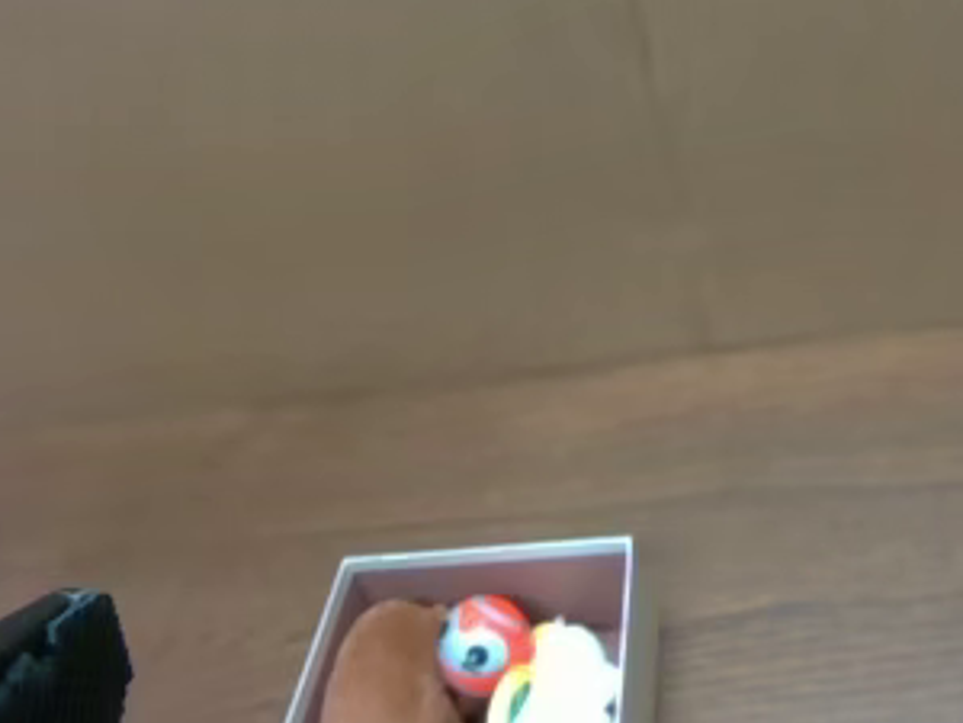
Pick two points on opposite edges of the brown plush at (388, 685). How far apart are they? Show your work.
Real size ~ 7.1 cm
Edge pixels: (330, 677), (451, 694)
Size in pixels = sqrt((451 - 330)**2 + (694 - 677)**2) = 122 px
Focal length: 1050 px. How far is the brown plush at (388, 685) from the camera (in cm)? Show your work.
Distance from the camera = focal length * real size / size in pixels = 1050 * 7.1 / 122 = 61.1 cm
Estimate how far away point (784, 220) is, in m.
0.803
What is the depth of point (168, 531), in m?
0.867
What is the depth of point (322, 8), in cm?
72.8
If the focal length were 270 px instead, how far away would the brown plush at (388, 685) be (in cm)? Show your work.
Distance from the camera = focal length * real size / size in pixels = 270 * 7.1 / 122 = 15.7 cm
